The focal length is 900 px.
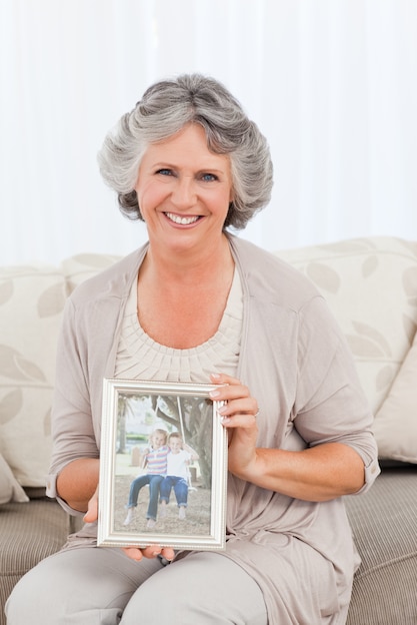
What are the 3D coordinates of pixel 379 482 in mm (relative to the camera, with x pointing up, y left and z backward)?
(-409, -410, -2160)

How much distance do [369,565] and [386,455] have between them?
0.51 metres

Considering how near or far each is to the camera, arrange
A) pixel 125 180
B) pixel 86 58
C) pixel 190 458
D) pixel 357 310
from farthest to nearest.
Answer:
1. pixel 86 58
2. pixel 357 310
3. pixel 125 180
4. pixel 190 458

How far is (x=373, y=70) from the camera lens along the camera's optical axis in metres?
3.12

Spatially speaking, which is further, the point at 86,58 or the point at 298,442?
the point at 86,58

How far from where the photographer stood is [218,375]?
57.7 inches

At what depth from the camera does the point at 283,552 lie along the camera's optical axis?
1.53m

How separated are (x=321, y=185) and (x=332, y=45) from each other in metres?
0.48

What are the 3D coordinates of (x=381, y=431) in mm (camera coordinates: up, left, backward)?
(-290, -420, -2188)

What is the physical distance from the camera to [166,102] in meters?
1.58

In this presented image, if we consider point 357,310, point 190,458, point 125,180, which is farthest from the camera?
point 357,310

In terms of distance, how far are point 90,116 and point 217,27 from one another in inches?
20.8

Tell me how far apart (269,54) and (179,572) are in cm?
211

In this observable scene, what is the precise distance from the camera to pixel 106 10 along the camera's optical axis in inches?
119

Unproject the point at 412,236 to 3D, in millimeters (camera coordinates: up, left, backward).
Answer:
(269, -716, -3162)

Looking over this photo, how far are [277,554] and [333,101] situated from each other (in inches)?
78.1

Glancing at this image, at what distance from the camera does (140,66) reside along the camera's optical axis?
3.04 metres

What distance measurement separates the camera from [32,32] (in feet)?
9.89

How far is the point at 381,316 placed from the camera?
2340 millimetres

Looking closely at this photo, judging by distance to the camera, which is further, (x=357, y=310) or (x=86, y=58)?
(x=86, y=58)

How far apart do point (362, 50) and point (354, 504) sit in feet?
5.66

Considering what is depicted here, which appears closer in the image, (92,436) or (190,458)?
(190,458)

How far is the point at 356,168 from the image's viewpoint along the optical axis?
3.10m
